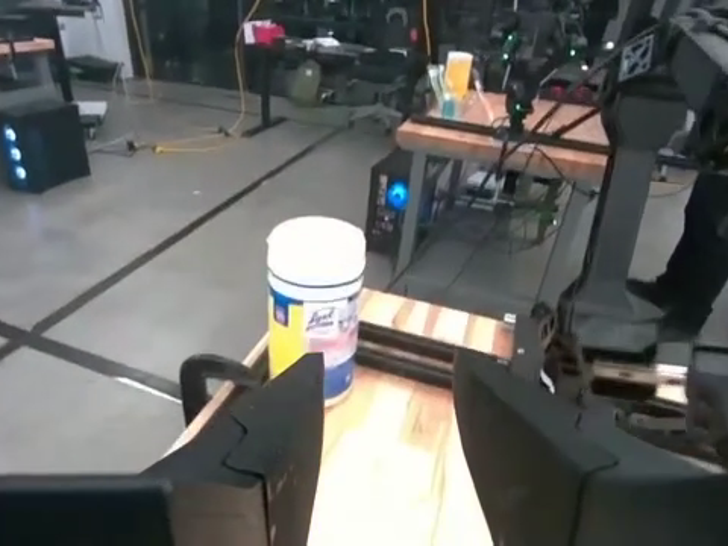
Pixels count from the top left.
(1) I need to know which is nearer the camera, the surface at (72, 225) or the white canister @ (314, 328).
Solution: Going with the white canister @ (314, 328).
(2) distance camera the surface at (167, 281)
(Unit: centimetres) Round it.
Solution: Depth: 232 centimetres.
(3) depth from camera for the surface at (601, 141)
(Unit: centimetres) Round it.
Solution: The camera is 176 centimetres from the surface at (601, 141).
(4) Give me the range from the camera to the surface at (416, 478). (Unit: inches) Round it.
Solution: Maybe 21 inches.
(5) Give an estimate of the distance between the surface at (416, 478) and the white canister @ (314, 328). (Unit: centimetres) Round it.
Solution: Straight line: 19 centimetres.
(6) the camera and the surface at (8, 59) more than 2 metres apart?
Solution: Yes.
